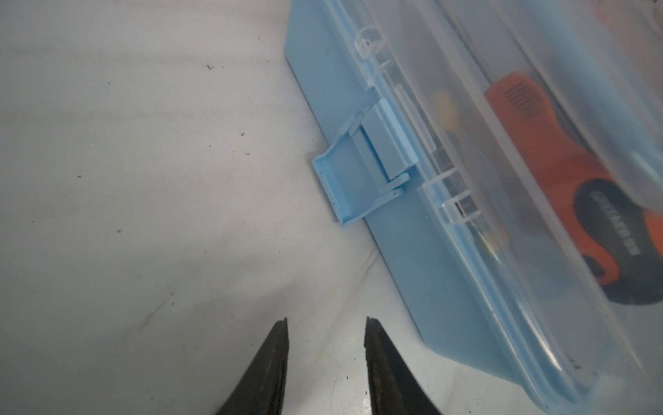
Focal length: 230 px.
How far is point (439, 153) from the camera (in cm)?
9.9
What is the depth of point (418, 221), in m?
0.121
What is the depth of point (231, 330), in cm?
12.2
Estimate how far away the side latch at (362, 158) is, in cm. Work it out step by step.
True span ≈ 4.6 cm
Endpoints: (343, 126), (387, 201)
Apparent span = √((387 - 343)² + (201 - 126)²) = 87 px
Depth = focal length · true span / apparent span = 230 · 4.6 / 87 = 12.2 cm
